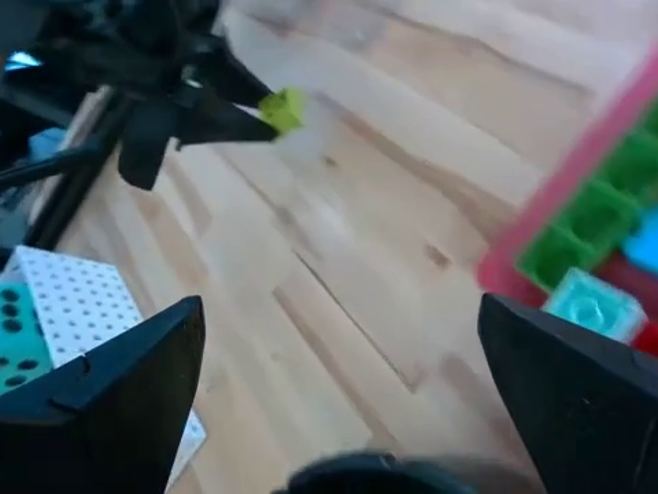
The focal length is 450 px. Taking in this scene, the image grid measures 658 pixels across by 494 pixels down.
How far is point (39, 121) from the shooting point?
1.579m

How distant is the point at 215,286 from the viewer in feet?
1.520

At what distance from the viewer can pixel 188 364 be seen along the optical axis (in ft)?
0.300

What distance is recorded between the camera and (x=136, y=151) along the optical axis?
279 millimetres

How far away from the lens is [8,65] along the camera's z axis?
4.619ft

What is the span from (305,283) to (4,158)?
1.754 meters

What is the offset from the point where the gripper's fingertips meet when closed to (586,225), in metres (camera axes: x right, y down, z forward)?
(0.141, -0.030, 0.150)

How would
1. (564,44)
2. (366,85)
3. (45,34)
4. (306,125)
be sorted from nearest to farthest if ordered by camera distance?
(45,34)
(564,44)
(366,85)
(306,125)

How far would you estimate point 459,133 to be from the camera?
0.347 metres

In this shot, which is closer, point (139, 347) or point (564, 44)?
point (139, 347)

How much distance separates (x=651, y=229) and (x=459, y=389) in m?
0.147

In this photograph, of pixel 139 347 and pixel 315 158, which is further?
pixel 315 158

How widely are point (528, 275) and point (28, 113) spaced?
5.982ft

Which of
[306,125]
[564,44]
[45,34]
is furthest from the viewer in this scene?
[306,125]

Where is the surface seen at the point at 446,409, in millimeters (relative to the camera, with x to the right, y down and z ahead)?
(79, 110, 303)

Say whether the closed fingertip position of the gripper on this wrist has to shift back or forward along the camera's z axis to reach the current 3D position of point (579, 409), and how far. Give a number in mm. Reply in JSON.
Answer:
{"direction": "back", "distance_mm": 34}

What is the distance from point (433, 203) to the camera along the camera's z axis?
34.5 centimetres

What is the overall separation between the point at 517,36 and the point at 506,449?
29.1 cm

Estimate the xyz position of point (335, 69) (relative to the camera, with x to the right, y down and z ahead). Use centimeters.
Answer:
(0.6, -17.5, 43.9)

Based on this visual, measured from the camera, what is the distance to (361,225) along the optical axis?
37.8 cm

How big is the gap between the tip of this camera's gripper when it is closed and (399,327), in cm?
23.6

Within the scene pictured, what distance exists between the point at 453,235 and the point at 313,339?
14.4 centimetres

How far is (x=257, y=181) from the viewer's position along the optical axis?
1.525ft

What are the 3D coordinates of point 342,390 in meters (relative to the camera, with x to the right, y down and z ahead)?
(0.010, 0.113, 0.352)

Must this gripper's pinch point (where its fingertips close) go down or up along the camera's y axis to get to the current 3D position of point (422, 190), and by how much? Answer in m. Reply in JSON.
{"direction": "up", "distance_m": 0.063}

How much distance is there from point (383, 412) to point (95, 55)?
0.322m
